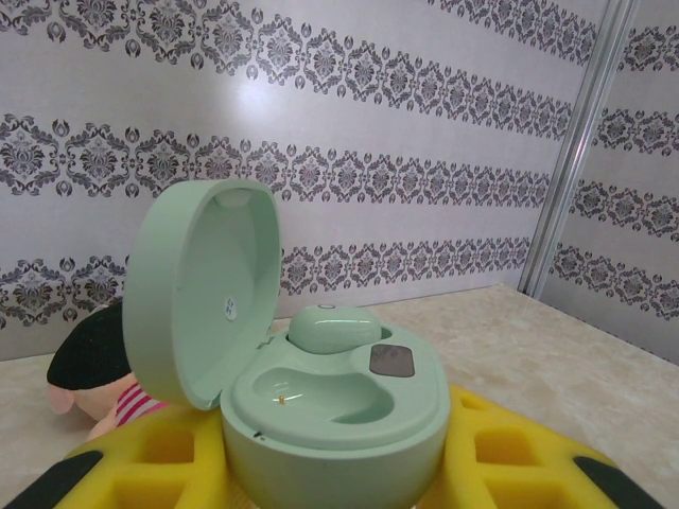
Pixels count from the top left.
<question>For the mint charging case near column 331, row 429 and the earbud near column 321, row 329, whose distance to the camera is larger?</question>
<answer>earbud</answer>
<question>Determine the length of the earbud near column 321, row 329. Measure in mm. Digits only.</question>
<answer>20</answer>
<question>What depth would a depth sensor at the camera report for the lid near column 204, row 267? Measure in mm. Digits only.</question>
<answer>83</answer>
